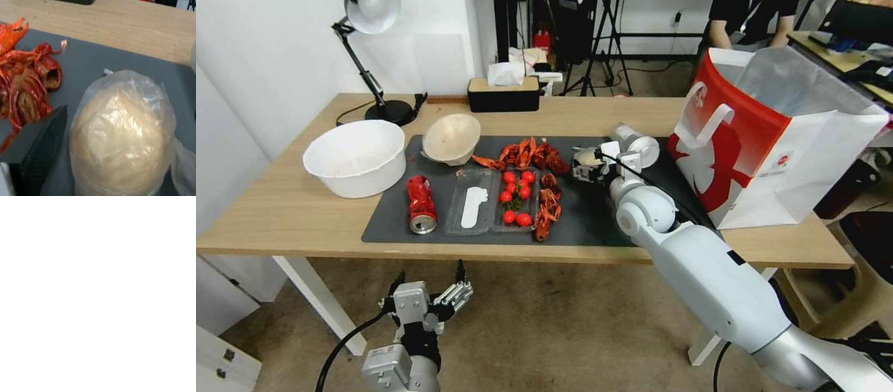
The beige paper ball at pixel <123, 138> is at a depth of 10 cm.
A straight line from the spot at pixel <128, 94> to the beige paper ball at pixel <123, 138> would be 3 cm long.
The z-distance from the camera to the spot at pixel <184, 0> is 187 cm.
